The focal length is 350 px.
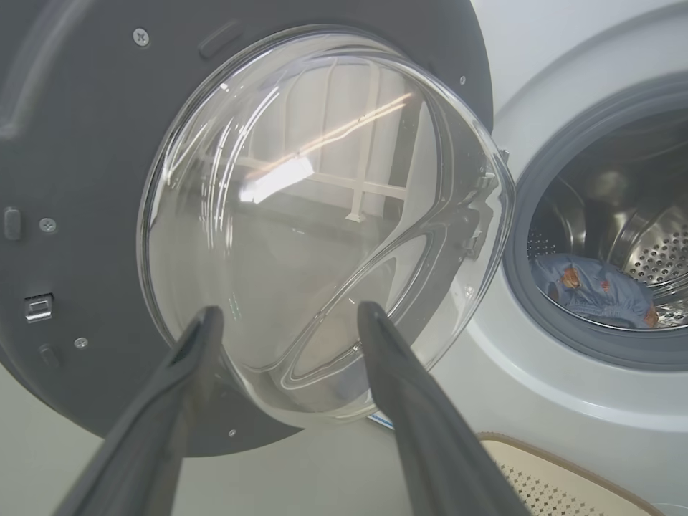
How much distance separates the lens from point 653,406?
0.465m

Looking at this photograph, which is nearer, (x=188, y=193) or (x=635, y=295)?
(x=188, y=193)

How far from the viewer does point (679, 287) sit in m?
0.641

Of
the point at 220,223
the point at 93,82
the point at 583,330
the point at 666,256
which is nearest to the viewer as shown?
the point at 93,82

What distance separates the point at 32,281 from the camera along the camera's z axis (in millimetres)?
142

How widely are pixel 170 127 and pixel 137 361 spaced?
0.137 meters

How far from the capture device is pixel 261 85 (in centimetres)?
17.6

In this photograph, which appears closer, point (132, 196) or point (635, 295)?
point (132, 196)

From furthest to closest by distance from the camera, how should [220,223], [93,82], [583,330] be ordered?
1. [583,330]
2. [220,223]
3. [93,82]

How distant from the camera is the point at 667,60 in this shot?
33.2 centimetres

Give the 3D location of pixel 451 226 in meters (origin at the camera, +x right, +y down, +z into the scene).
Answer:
(0.082, -0.024, 0.284)

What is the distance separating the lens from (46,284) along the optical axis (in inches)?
5.78

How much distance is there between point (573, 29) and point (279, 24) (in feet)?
1.002

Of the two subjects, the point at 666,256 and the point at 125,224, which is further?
the point at 666,256

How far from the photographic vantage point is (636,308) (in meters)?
0.528

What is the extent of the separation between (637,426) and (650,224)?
0.362 metres

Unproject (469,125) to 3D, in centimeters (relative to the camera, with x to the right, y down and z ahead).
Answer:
(8.0, -8.6, 23.3)

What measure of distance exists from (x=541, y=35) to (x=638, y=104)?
116mm

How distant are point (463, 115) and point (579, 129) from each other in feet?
0.759

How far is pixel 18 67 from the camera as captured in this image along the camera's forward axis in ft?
0.378

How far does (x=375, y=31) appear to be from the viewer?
22.1 centimetres

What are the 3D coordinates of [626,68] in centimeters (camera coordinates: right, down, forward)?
(26.7, -18.0, 34.7)

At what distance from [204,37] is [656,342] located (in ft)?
1.915
